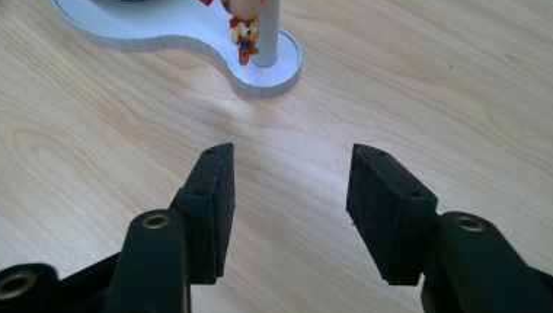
I'd like to know the distance between pixel 159,217 and pixel 221,95. Give it in mm. Roughly is fine. Don't use digits.
One hundred eighty-seven millimetres

I'd like to know the distance between pixel 194,188 and pixel 303,130. Give it in mm. Roughly is fine. Don't use digits.
One hundred sixty-nine millimetres

I'd like to know the distance between pixel 102,57 and pixel 322,264. Give it in mm. Roughly is fine. Don't use digits.
Two hundred thirty-four millimetres

Which is more close to camera, pixel 303,130 or pixel 159,217?
Pixel 159,217

camera to pixel 76,204 distance pls
Give it in mm. Roughly is fine. Don't use digits.
Two hundred eleven millimetres

what depth is pixel 221,95 at
Give it in mm. Roughly is fine. Don't use digits.
Two hundred forty-seven millimetres

What depth does the camera see pixel 194,188 at (mm)? Roughly is fine. Don't use digits.
Seventy-eight millimetres

Pixel 322,264 is it farther from camera than pixel 102,57?
No

